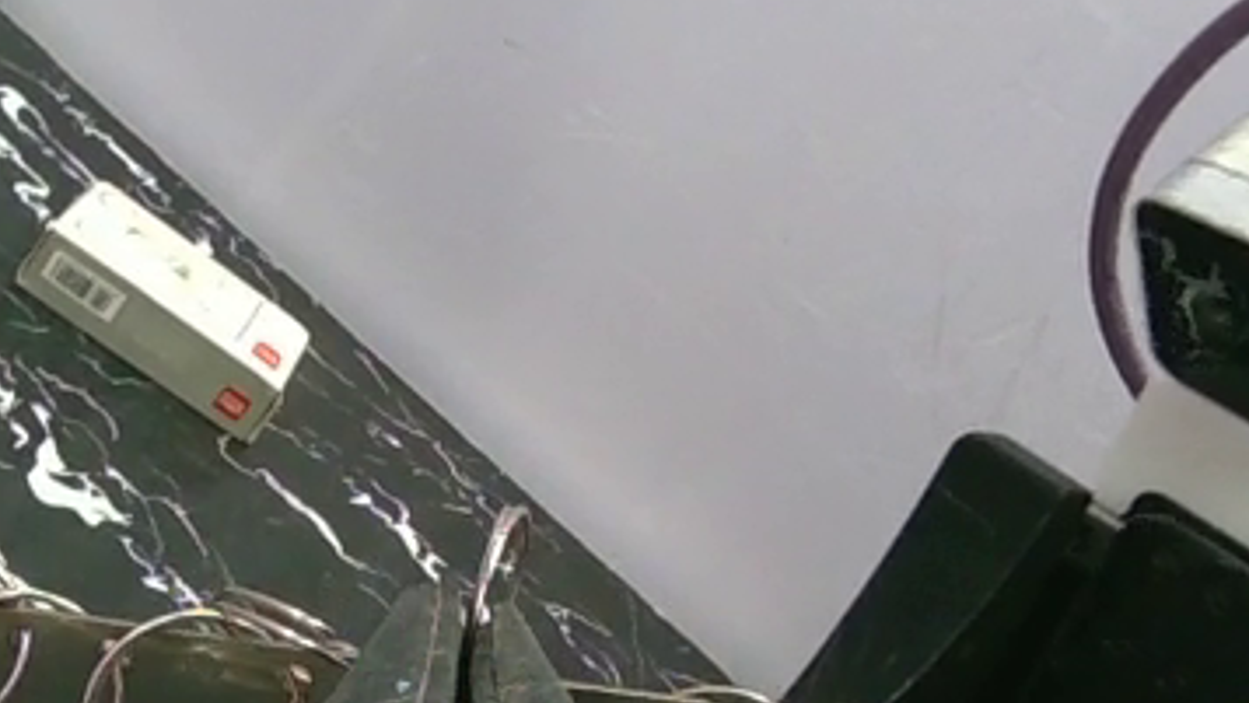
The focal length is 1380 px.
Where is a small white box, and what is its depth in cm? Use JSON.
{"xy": [110, 271], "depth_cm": 54.0}
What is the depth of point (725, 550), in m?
0.73
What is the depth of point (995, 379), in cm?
65.2
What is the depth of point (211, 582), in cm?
50.3
